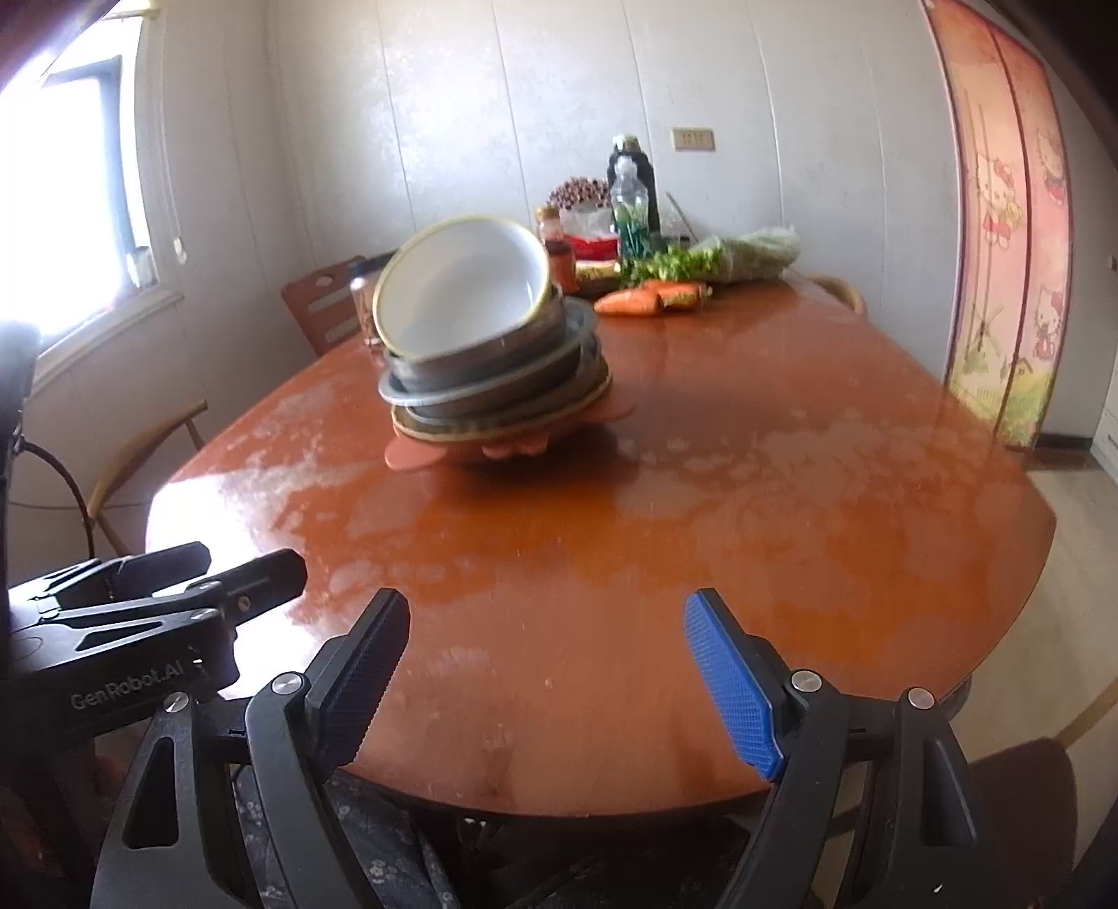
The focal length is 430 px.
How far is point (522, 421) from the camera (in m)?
0.234
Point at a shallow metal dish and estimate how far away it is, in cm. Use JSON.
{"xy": [498, 354], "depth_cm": 21.1}
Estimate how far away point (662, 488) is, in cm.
22.9
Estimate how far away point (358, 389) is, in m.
0.453
